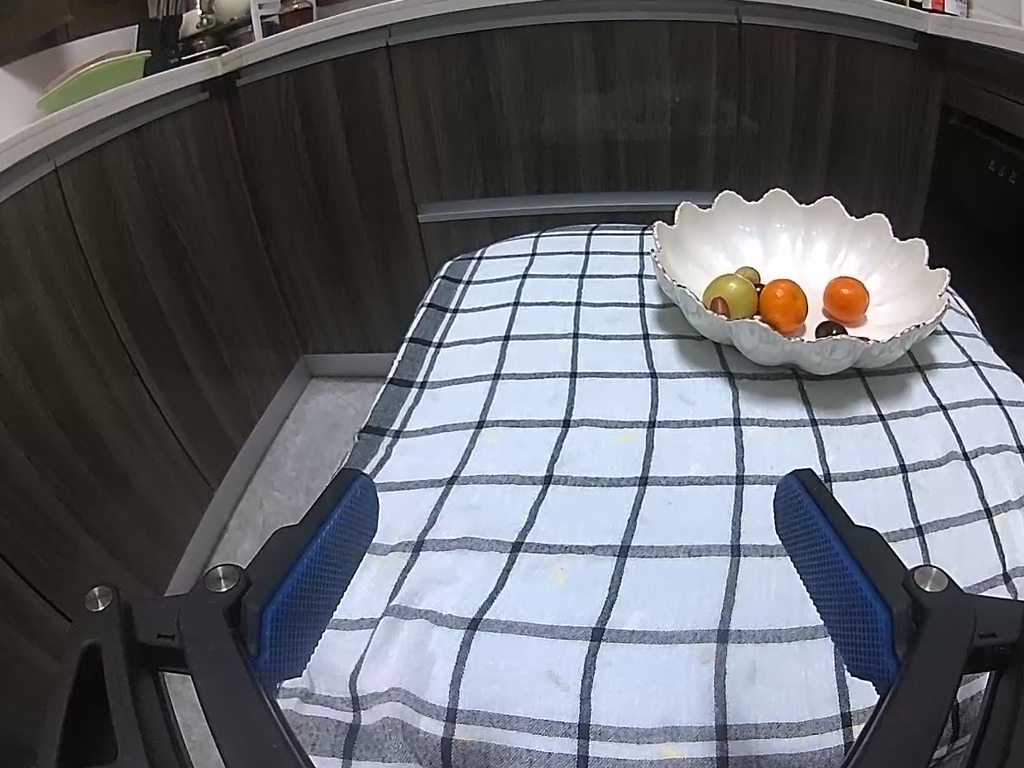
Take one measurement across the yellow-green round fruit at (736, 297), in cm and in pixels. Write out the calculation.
True size ≈ 4.4 cm
Edge pixels: (708, 284), (756, 306)
Size in the image = √((756 − 708)² + (306 − 284)²) = 53 px
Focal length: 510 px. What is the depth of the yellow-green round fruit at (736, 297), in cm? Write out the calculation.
Depth = focal length × true size ÷ size in the image = 510 × 4.4 ÷ 53 = 42.3 cm
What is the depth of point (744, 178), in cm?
84.7
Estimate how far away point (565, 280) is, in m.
0.525
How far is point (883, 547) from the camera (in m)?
0.073
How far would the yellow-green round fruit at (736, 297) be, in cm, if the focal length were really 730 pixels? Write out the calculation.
Depth = focal length × true size ÷ size in the image = 730 × 4.4 ÷ 53 = 60.6 cm
